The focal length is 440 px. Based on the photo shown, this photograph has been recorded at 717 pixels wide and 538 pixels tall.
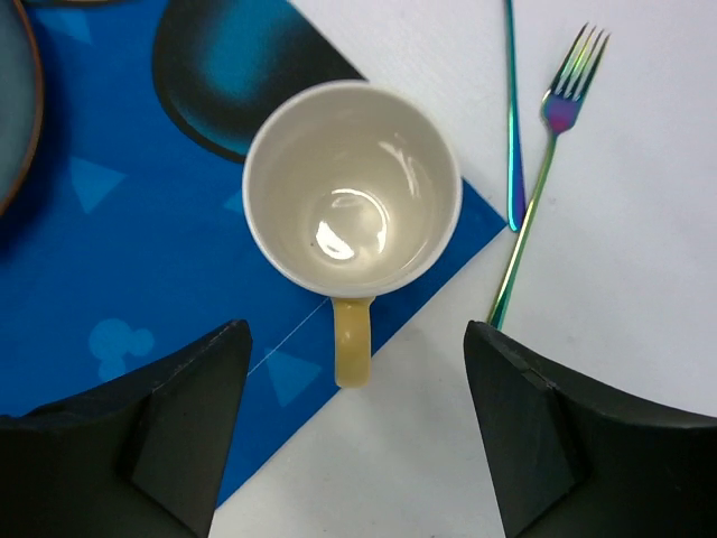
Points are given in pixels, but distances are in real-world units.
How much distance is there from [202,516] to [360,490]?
0.545 ft

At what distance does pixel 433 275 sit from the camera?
0.252 meters

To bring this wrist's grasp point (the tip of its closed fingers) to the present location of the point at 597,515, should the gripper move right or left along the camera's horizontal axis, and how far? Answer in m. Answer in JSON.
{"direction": "right", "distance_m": 0.036}

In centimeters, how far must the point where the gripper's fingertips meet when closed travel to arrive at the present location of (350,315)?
1.3

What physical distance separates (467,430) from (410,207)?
14.0 centimetres

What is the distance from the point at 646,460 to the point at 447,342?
206 millimetres

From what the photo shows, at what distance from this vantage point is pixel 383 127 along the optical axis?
17.4 cm

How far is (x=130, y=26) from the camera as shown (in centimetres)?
25.0

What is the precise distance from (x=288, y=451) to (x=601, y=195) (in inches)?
9.35

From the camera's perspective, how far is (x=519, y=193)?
26.1 centimetres

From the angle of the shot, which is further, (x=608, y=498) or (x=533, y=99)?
(x=533, y=99)

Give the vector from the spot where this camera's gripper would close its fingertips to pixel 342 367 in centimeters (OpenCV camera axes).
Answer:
(-0.5, 1.6, 1.5)

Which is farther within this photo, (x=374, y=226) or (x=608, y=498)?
(x=374, y=226)

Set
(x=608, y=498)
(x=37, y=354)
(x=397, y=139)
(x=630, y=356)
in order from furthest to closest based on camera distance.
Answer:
(x=630, y=356) > (x=37, y=354) > (x=397, y=139) > (x=608, y=498)

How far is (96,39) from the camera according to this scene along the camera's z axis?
0.248 metres

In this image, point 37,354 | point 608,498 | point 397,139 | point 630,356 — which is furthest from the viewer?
point 630,356

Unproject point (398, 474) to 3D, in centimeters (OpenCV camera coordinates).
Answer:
(2.5, 11.8, 25.0)

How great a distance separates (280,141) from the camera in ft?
0.546

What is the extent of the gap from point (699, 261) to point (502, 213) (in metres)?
0.126

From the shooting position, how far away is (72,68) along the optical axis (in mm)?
246

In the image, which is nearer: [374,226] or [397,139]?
[397,139]

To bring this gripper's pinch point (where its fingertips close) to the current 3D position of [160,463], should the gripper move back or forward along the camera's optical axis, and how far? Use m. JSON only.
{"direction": "back", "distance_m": 0.067}

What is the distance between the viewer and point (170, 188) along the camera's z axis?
0.246 m

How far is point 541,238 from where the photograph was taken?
261mm

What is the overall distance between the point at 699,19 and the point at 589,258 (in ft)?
0.550

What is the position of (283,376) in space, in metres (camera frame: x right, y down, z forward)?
(-0.039, 0.061, 0.246)

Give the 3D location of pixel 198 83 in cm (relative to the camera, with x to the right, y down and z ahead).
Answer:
(-8.9, -10.5, 25.1)
